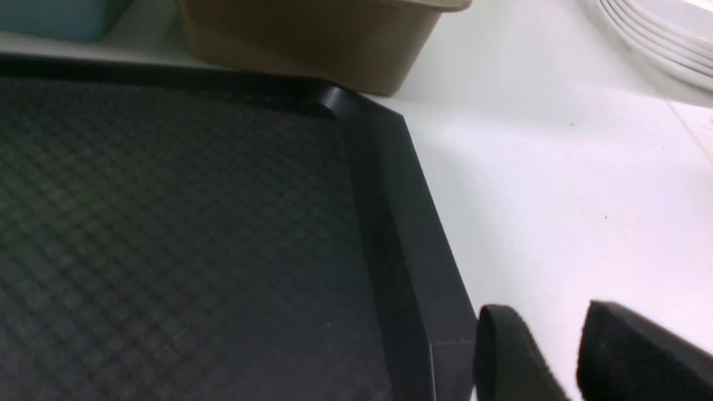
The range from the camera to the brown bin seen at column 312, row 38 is thirty-five centimetres.
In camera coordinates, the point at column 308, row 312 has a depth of twenty-three centimetres.
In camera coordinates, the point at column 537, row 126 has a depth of thirty-seven centimetres.
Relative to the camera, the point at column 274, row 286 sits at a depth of twenty-four centimetres.
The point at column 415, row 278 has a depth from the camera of twenty-two centimetres.
